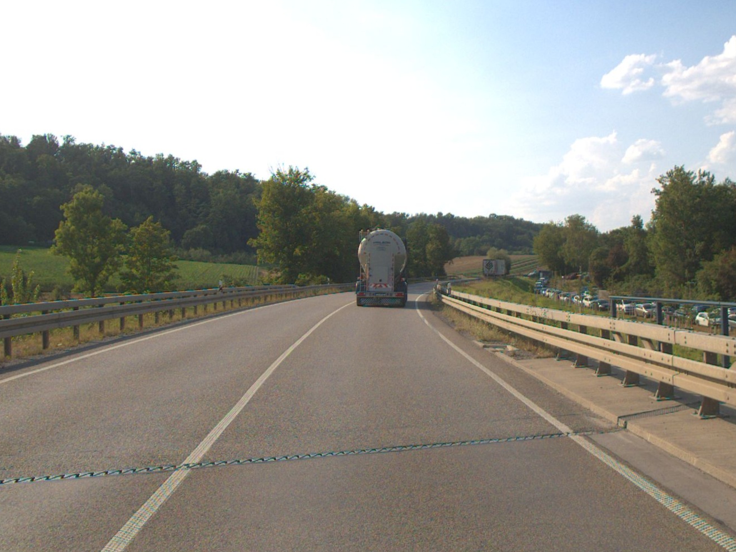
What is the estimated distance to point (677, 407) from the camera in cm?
1005

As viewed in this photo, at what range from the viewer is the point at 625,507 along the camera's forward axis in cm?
628

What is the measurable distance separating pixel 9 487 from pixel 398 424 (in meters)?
4.30

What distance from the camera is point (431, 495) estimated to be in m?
6.56

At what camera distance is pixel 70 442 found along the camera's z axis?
8410 millimetres

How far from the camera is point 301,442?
28.2 feet

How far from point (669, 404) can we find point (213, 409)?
5.24 metres

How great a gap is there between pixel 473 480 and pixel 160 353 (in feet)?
37.3

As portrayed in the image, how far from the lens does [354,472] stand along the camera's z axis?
7239 mm

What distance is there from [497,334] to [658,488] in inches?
650

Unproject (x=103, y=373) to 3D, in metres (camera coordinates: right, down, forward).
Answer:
(-4.17, 1.46, 14.09)

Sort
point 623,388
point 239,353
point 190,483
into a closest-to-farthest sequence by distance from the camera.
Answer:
1. point 190,483
2. point 623,388
3. point 239,353

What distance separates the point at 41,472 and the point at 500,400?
6.12 metres

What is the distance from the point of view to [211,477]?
6.97m

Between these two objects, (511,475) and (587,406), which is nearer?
(511,475)

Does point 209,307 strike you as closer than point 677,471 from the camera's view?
No

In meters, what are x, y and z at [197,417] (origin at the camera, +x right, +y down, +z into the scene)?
(-1.90, 1.50, 9.97)

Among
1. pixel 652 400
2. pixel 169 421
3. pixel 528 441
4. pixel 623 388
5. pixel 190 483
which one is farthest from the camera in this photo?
pixel 623 388

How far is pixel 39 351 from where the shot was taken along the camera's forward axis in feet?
58.8

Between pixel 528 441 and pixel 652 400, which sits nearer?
pixel 528 441

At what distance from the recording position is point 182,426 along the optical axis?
931 cm

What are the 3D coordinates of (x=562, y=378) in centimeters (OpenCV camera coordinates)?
(286, 144, 1329)

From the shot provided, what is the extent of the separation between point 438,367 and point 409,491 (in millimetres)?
9083
